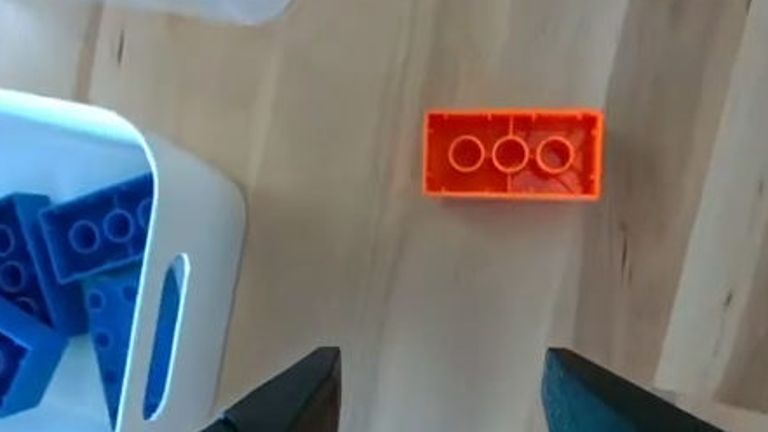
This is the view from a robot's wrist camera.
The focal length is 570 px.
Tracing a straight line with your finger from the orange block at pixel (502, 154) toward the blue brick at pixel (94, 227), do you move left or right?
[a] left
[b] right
a
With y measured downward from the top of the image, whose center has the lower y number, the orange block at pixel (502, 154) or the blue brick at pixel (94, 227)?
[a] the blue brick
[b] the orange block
b
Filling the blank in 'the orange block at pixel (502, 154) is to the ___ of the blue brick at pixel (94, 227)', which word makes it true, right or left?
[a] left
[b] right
b
